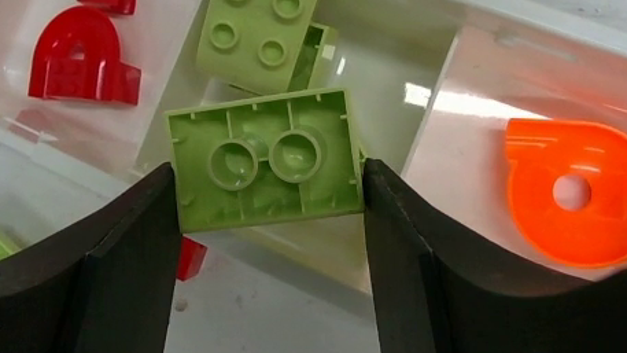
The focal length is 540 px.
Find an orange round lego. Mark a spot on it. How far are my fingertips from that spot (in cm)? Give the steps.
Where the fingertips would meet: at (274, 173), depth ~ 14.9 cm
Orange round lego: at (600, 232), depth ~ 17.7 cm
Forward = object depth - fingertip depth = 17.7 - 14.9 = 2.8 cm
Right of the fingertips ~ 10.6 cm
Down from the fingertips ~ 2.3 cm
Total distance = sqrt(forward**2 + right**2 + down**2) = sqrt(2.8**2 + 10.6**2 + 2.3**2) = 11.2 cm
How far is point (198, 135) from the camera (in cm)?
14.0
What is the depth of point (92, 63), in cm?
21.9
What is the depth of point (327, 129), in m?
0.138
